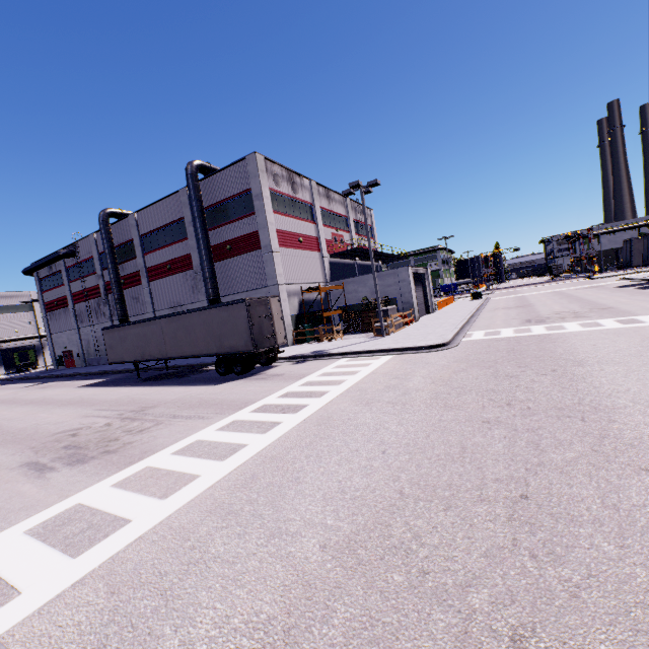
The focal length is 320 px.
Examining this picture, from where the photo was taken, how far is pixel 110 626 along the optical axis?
11.3 ft

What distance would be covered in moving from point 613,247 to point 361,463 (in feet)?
324

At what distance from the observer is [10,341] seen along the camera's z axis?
5984cm

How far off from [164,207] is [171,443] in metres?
28.1

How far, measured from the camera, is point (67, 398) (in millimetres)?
19547

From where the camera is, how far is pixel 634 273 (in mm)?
50312

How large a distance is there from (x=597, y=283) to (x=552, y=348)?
136ft

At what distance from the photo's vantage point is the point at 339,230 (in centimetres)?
3556

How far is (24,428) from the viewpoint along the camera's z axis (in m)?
13.4

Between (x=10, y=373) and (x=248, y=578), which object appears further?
(x=10, y=373)

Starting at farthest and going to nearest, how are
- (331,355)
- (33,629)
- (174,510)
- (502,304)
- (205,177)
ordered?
(502,304)
(205,177)
(331,355)
(174,510)
(33,629)

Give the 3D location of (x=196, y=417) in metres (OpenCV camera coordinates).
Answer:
(-4.29, 3.10, 10.84)

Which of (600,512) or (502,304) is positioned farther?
(502,304)

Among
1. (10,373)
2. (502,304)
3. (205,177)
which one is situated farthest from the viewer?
(10,373)

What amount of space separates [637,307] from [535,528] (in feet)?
69.5

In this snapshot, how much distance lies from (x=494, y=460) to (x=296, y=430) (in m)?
4.51

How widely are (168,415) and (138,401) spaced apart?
4625 mm

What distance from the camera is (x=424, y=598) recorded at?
3.18 m

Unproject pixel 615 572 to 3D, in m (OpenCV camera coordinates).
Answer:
(2.80, 2.39, 3.13)

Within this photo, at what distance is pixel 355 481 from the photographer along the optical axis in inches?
214

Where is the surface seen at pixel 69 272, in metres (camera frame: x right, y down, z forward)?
(-32.00, -6.55, 40.72)

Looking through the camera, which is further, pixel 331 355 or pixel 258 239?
pixel 258 239

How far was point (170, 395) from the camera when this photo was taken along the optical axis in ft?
49.4
